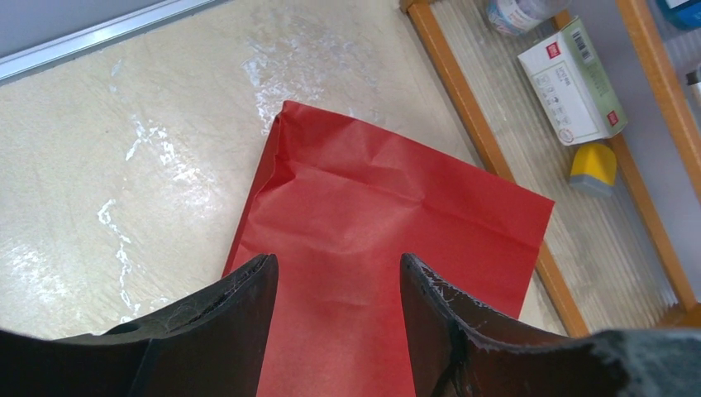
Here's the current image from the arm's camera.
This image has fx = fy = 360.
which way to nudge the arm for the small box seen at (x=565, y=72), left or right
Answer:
Right
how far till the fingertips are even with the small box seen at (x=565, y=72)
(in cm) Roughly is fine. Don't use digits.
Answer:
Twenty-four centimetres
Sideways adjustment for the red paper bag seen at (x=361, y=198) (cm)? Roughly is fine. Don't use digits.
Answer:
One centimetre right
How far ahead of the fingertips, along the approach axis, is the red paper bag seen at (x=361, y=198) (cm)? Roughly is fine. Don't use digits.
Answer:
Nine centimetres
